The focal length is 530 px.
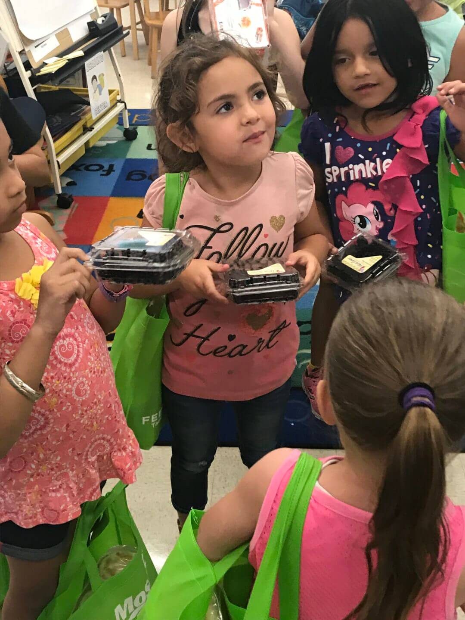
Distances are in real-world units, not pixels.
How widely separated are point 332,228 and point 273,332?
0.47 meters

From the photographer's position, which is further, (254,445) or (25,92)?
(25,92)

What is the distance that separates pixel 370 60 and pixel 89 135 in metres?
2.70

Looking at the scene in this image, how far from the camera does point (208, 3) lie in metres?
1.54

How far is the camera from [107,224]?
10.3 feet

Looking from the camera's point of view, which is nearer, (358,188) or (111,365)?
(111,365)

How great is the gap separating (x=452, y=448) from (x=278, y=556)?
27 cm

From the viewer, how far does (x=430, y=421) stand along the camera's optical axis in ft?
1.82

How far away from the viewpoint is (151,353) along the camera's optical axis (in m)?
1.24

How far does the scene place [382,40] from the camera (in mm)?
1271

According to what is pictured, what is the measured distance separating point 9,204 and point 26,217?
9.3 inches

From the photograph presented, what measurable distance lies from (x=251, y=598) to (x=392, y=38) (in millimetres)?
1230

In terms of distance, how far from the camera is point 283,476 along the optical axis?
2.38ft

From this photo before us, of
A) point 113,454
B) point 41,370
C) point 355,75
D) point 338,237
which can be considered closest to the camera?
point 41,370

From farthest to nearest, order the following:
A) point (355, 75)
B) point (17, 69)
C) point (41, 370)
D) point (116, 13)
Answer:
point (116, 13) → point (17, 69) → point (355, 75) → point (41, 370)

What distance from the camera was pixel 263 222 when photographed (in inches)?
46.7

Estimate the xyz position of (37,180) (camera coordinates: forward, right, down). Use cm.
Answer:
(184, -68, -45)

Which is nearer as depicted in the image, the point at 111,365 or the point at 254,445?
the point at 111,365

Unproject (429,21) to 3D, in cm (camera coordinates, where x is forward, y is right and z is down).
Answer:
(154, 57, -84)

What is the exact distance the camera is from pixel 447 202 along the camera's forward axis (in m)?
1.33

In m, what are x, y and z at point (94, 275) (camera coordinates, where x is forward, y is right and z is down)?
(1.08, -0.28, -0.07)

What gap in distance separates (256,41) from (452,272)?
2.75ft

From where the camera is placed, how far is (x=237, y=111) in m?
1.09
